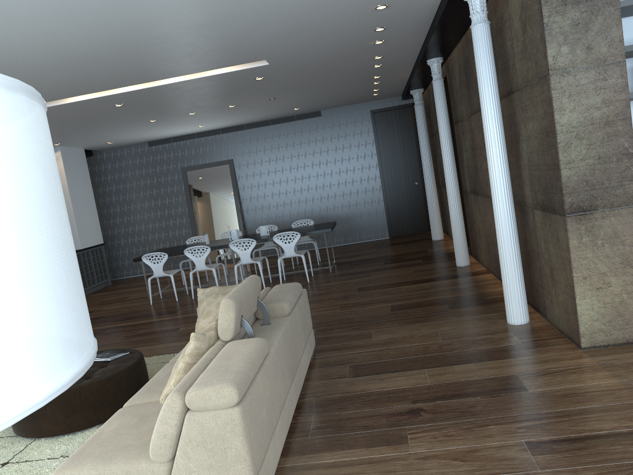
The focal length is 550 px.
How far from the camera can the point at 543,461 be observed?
8.88ft

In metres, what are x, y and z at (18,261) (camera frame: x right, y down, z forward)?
(-0.32, 0.03, 0.59)

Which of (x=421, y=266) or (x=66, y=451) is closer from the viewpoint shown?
(x=66, y=451)

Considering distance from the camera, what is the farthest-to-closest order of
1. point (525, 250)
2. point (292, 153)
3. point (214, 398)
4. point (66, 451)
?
point (292, 153) > point (525, 250) > point (66, 451) > point (214, 398)

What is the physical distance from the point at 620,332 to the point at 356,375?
1956mm

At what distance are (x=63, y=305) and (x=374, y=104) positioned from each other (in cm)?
1164

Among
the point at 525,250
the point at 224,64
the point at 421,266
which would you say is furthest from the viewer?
the point at 421,266

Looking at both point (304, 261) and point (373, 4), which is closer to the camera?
point (373, 4)

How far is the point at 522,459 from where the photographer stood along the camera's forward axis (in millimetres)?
2753

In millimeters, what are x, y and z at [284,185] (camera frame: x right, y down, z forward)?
(-723, -1164, 12220)

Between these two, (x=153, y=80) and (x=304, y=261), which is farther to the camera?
(x=304, y=261)

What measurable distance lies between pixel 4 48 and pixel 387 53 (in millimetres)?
4460

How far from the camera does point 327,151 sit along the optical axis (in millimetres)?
12039

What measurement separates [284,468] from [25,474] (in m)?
1.73

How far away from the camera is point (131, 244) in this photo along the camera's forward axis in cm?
1274

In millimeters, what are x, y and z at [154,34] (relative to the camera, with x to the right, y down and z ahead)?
(-1394, -1746, 4729)

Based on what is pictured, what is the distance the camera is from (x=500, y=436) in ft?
9.88

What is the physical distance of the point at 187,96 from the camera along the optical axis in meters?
7.76

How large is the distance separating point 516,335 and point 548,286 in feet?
1.63

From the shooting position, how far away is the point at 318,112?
39.2 ft

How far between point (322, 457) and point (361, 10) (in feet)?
12.6

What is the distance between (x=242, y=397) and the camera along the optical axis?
2.61m

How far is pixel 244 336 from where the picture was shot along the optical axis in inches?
147
